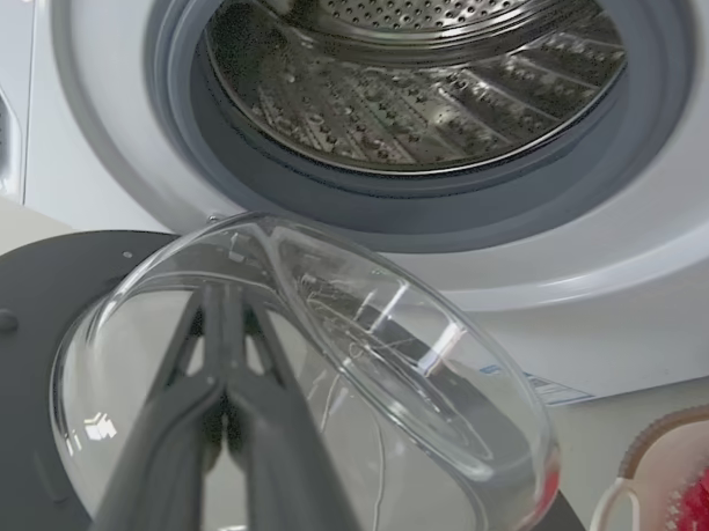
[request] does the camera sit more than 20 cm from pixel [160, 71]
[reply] yep
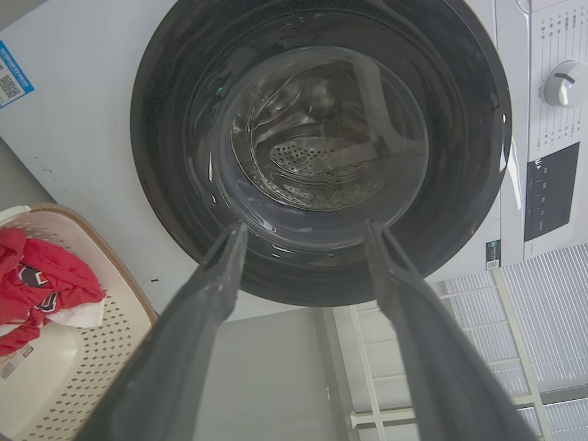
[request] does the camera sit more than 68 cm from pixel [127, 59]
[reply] nope
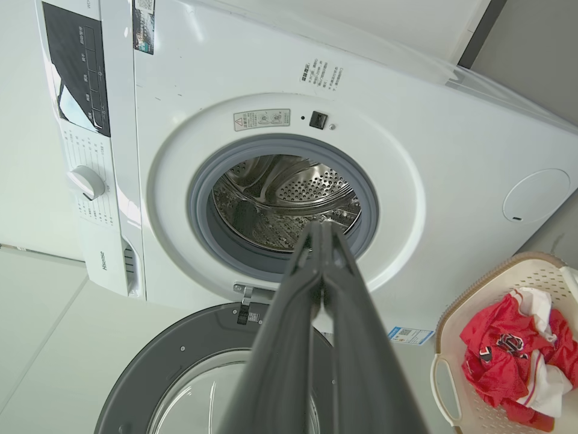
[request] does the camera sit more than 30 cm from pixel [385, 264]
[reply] yep
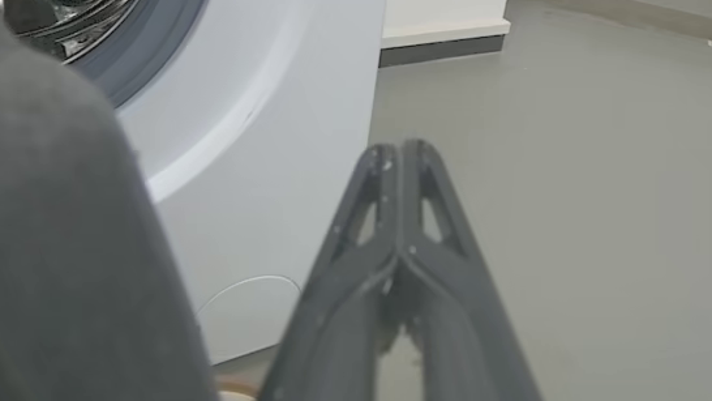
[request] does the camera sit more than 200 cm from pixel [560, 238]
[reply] nope
